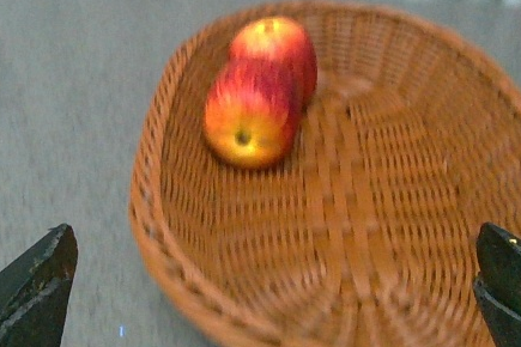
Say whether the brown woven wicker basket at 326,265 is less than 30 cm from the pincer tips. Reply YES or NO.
YES
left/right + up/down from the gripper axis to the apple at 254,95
right: 0.9 cm, then down: 5.9 cm
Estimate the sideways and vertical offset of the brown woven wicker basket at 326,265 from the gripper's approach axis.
right: 4.7 cm, then down: 12.6 cm
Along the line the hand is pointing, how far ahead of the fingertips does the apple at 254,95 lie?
~18.9 cm
